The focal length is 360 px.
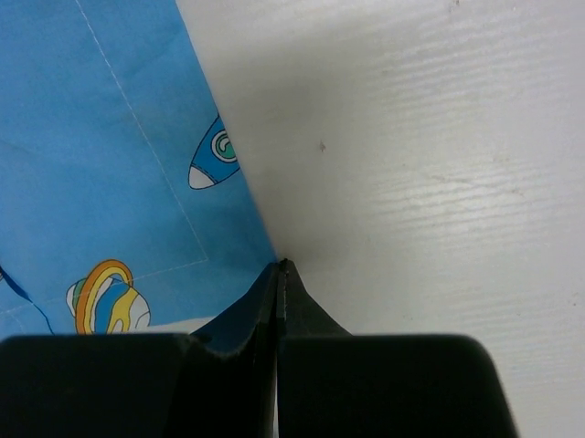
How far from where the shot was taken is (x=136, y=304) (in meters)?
0.166

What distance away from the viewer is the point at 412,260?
0.145 m

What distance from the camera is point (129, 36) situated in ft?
0.363

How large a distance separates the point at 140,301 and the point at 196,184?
0.069 metres

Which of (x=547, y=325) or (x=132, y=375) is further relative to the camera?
(x=547, y=325)

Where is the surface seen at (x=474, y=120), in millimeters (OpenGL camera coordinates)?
(59, 33, -117)

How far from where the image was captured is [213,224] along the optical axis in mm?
142

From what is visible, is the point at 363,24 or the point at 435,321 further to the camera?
the point at 435,321

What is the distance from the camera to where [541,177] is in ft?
0.409

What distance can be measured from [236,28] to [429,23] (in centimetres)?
5.7

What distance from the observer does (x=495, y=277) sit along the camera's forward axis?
0.147m

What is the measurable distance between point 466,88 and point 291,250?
0.277 feet

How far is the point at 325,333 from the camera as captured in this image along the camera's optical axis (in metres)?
0.076

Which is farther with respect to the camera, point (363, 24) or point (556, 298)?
point (556, 298)

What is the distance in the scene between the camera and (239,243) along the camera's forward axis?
0.146 m

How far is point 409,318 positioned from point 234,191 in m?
0.095

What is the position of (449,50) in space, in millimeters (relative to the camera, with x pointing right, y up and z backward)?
(47, 51, -108)
